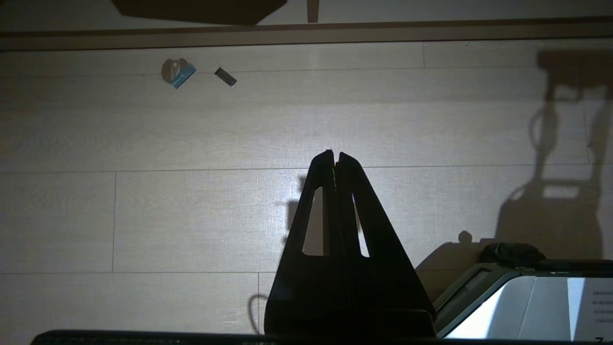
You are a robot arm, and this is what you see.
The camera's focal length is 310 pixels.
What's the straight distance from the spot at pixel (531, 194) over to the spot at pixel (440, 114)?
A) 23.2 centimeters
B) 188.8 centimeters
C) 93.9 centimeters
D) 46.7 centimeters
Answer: A
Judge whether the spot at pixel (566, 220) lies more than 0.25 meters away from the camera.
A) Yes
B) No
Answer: A
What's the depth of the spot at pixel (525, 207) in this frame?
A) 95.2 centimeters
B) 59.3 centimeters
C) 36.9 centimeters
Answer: B
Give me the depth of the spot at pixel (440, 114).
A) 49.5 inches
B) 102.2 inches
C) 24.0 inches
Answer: C
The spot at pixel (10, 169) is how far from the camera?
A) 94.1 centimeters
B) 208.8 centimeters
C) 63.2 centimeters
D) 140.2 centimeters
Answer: C
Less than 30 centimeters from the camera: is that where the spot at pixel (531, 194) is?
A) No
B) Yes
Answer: A
